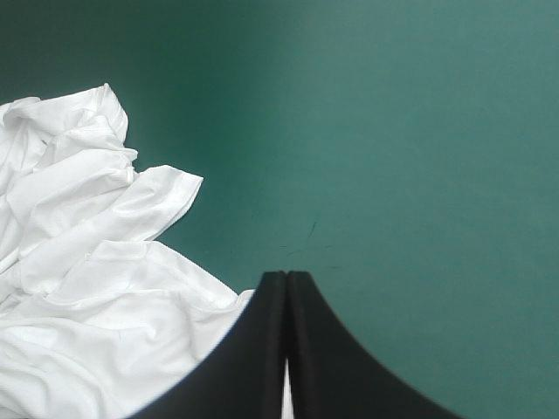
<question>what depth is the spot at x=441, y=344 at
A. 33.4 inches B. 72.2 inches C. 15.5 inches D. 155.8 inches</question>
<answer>C.</answer>
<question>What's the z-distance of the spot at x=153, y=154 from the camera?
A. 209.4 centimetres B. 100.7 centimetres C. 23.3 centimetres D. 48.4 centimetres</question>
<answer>D.</answer>
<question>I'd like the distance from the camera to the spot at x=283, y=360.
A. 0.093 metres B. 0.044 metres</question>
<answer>A.</answer>
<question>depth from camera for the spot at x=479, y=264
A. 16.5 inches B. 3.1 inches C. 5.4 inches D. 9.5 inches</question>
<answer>A.</answer>
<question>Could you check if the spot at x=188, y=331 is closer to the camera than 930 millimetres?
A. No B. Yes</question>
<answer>B.</answer>
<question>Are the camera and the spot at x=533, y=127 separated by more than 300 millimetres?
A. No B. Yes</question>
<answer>B.</answer>
